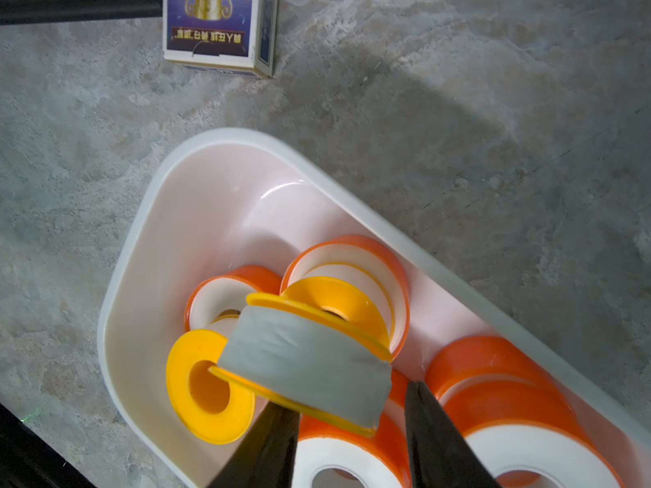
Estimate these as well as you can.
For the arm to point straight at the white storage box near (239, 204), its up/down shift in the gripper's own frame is three centimetres up.
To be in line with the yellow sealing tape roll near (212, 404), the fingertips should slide seven centimetres left.
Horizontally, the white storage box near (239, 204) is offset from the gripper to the left.
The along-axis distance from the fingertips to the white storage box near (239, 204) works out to ten centimetres.
